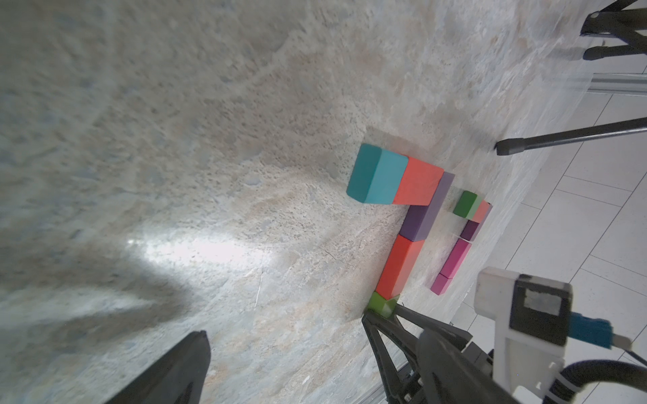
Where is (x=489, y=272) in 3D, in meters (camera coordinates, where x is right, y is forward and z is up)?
(0.135, 0.174, -0.044)

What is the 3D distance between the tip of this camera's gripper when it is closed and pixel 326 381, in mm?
183

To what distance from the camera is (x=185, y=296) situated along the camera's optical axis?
0.314ft

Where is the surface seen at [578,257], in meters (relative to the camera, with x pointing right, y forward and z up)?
(0.676, 0.577, -0.107)

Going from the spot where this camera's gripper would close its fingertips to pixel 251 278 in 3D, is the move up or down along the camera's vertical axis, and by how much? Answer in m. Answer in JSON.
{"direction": "up", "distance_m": 0.019}

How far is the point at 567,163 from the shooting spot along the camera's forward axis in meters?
0.592

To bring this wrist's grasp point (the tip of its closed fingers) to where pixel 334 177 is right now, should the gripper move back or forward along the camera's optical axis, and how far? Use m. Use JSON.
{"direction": "forward", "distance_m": 0.029}

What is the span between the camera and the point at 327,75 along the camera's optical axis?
9.6 cm

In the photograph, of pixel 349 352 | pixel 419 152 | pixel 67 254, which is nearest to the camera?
pixel 67 254

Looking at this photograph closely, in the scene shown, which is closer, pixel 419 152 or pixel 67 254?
pixel 67 254

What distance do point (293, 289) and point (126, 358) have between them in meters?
0.080

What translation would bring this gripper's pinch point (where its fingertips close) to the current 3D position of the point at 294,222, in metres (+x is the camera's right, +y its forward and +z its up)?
(-0.011, 0.023, 0.045)

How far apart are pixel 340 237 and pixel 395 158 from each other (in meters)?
0.057

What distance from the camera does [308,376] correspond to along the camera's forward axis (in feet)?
0.668

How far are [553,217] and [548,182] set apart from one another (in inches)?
3.49

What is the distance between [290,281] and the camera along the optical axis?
13.5cm

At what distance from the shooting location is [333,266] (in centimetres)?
15.8

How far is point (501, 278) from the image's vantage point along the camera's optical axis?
167 millimetres

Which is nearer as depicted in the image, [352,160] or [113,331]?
[113,331]

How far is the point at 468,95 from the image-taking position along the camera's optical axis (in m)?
0.182

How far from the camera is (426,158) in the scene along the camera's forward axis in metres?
0.181

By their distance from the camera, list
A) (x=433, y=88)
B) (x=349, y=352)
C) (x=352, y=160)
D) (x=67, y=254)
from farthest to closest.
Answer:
(x=349, y=352) → (x=433, y=88) → (x=352, y=160) → (x=67, y=254)

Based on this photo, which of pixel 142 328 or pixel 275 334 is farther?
pixel 275 334

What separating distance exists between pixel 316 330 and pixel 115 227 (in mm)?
150

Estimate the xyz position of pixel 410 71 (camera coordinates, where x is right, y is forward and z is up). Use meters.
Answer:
(0.054, 0.128, 0.075)

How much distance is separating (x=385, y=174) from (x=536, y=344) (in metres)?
0.153

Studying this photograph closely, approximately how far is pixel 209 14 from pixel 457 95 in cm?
17.7
